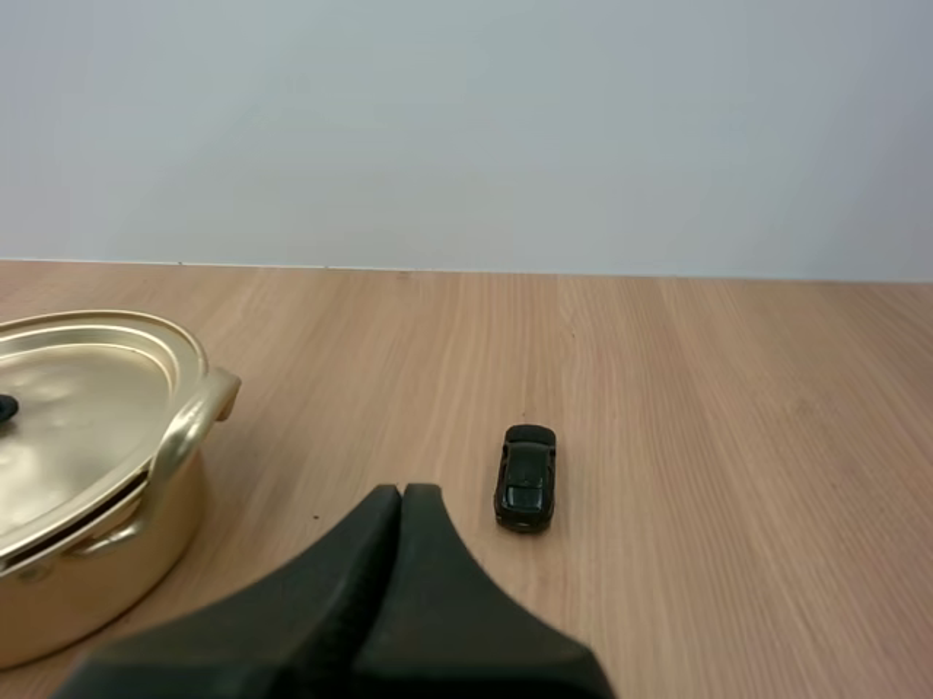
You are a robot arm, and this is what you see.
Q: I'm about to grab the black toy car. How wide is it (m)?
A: 0.026
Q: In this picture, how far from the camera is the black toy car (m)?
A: 0.278
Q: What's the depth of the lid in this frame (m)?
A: 0.248
